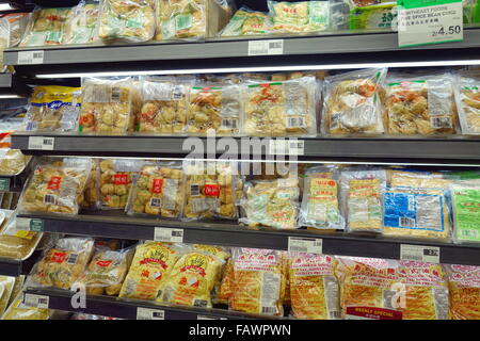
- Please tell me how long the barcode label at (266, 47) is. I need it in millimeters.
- 68 millimetres
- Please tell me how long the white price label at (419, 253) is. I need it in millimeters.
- 73 millimetres
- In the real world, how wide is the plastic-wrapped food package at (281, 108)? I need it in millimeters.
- 155 millimetres
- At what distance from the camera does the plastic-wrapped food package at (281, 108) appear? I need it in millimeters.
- 996 millimetres
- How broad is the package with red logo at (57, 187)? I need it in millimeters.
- 150 millimetres
